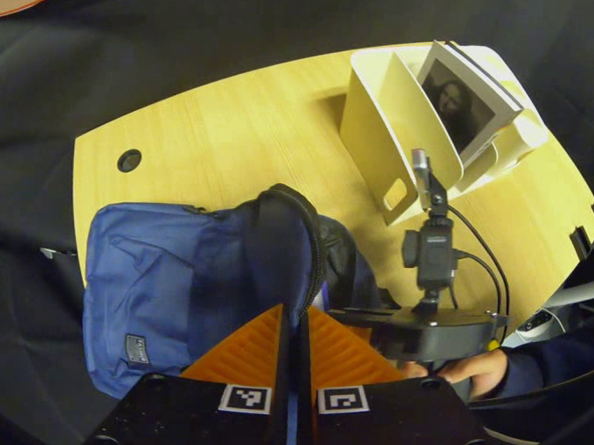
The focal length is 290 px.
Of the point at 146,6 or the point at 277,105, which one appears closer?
the point at 146,6

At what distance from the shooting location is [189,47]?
402 millimetres

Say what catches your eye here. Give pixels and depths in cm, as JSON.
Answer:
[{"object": "blue schoolbag", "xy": [165, 288], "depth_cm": 30.7}, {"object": "white bookshelf", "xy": [390, 129], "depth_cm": 34.3}, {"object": "wooden table", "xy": [218, 129], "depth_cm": 52.4}]

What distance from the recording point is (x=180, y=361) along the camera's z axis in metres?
0.285

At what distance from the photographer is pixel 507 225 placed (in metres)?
0.475

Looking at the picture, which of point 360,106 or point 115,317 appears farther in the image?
point 360,106

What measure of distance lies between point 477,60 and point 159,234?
0.660 meters

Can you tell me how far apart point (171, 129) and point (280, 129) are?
23.2 cm

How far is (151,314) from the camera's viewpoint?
0.952 ft

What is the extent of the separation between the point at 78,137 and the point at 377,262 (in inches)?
28.18

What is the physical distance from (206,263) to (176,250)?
0.137 ft

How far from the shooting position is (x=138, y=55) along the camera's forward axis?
362mm

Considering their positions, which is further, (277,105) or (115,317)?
(277,105)

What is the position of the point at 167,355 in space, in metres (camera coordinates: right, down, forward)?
(-0.153, 0.187, 0.281)

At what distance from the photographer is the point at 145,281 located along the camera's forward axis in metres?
0.300

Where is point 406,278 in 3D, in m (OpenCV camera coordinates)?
(0.183, 0.110, 0.441)

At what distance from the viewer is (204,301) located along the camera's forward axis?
31.4 cm

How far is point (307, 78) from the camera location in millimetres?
572
